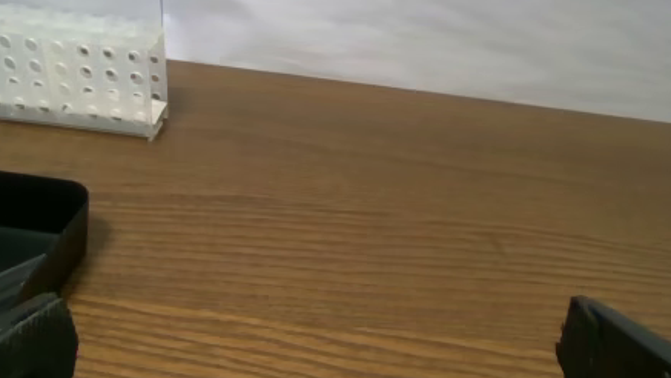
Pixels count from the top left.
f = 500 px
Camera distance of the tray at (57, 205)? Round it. Looks like 13 in.
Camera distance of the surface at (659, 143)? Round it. Looks like 23 in.
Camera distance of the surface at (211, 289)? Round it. Looks like 13 in.
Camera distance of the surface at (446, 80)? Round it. Looks like 25 in.
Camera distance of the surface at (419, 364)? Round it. Looks like 12 in.
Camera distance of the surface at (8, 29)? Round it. Looks like 16 in.
